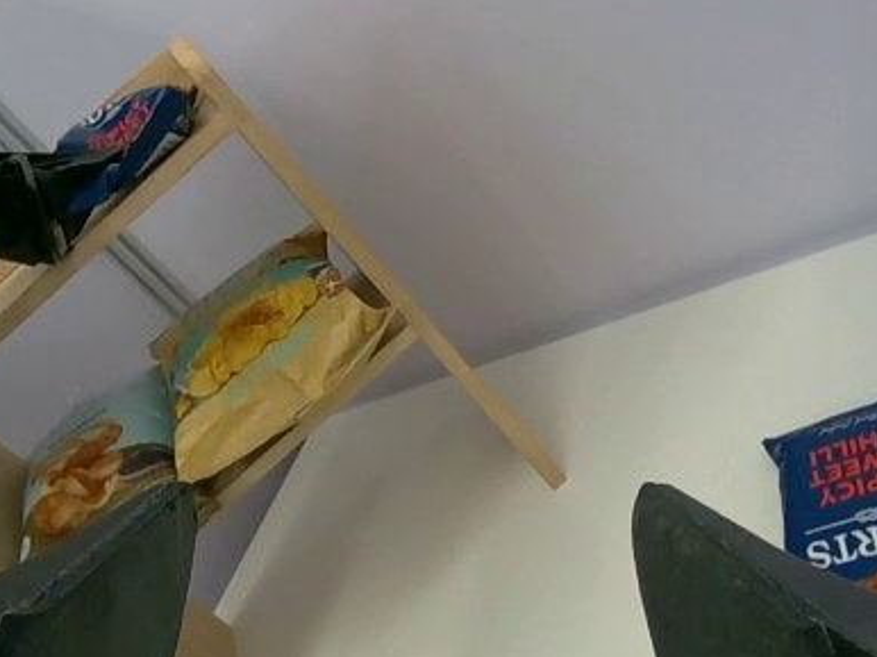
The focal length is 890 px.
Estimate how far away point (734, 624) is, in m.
0.103
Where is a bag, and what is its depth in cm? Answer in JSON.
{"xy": [278, 335], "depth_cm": 69.4}
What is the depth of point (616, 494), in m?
0.744
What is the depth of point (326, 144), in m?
0.905
